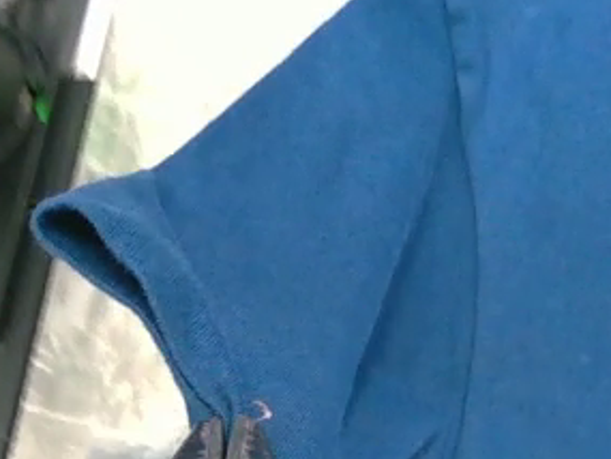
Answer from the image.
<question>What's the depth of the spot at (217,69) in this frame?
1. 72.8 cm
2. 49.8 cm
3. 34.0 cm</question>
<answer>3. 34.0 cm</answer>
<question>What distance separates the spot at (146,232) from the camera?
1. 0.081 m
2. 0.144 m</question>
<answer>2. 0.144 m</answer>
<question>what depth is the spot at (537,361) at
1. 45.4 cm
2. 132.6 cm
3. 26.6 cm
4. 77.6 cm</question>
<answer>3. 26.6 cm</answer>
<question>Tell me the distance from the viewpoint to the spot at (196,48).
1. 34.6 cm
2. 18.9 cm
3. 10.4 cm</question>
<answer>1. 34.6 cm</answer>
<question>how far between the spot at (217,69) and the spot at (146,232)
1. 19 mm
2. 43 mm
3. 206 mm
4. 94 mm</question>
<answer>3. 206 mm</answer>
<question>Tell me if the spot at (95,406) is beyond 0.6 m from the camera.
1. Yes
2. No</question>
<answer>2. No</answer>
